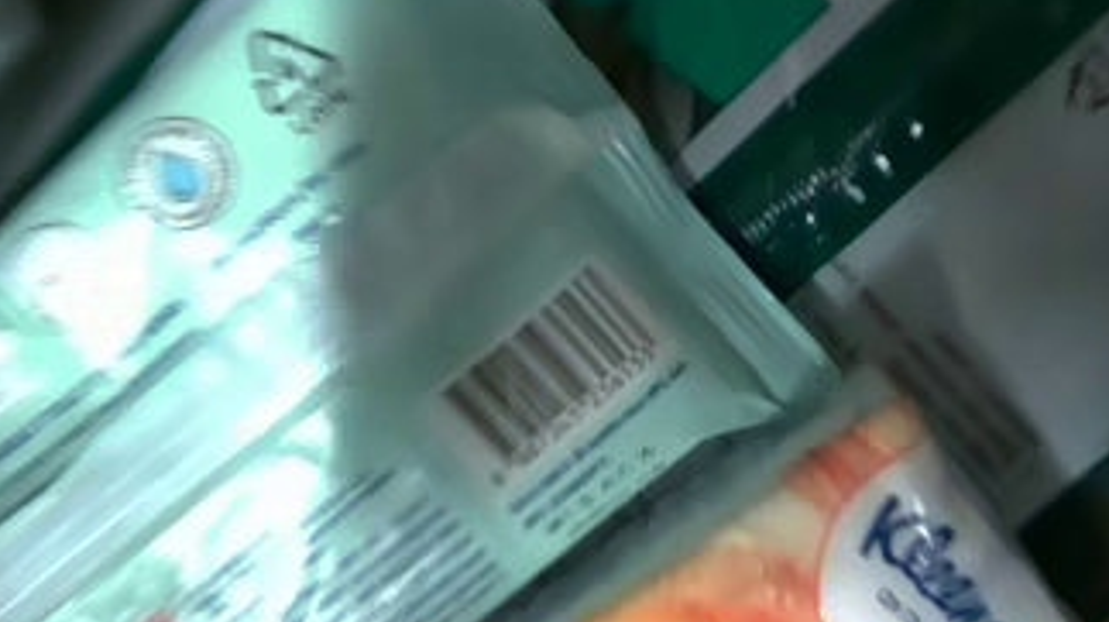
which is tinier in reality, the barcode @ [575, 352] or the pale green packet @ [362, 276]?
1) the pale green packet 2) the barcode
2
Against the barcode @ [575, 352], is the pale green packet @ [362, 276] positioned right or left in this shot?
1) left 2) right
1
